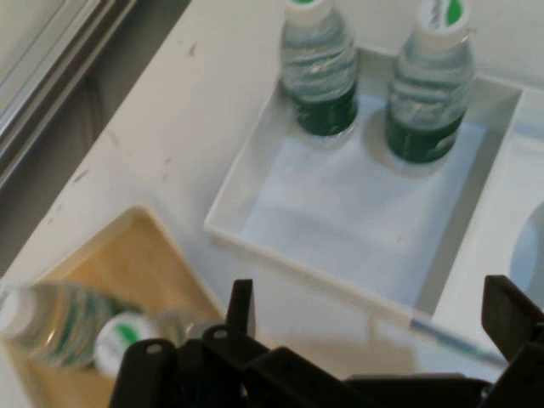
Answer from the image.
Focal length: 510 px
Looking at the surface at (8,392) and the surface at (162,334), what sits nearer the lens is the surface at (162,334).
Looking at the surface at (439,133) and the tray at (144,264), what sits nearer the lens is the surface at (439,133).
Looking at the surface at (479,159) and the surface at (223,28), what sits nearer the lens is the surface at (479,159).
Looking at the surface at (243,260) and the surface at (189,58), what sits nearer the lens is the surface at (243,260).
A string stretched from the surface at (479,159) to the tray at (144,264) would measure 33 cm.
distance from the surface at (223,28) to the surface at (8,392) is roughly 44 cm
